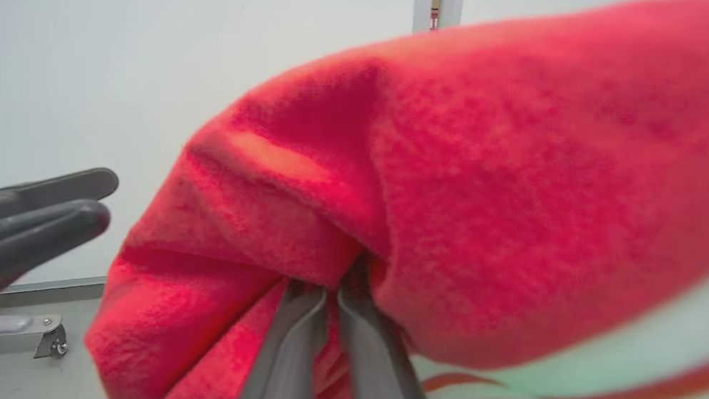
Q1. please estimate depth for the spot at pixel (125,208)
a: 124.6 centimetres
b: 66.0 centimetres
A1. b

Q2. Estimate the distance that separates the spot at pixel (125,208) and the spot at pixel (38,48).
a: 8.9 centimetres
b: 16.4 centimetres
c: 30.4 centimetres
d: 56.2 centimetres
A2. c

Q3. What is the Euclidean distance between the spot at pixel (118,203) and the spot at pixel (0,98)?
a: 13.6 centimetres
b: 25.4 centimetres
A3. b

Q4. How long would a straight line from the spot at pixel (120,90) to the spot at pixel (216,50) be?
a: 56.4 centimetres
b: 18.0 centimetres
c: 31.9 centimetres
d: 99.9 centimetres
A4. b

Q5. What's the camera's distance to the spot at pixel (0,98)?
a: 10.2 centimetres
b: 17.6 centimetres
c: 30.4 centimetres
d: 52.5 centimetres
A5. d

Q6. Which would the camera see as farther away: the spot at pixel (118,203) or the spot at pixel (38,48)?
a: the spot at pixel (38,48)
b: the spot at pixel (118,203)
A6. b

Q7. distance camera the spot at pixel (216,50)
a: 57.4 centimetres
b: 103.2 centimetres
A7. a

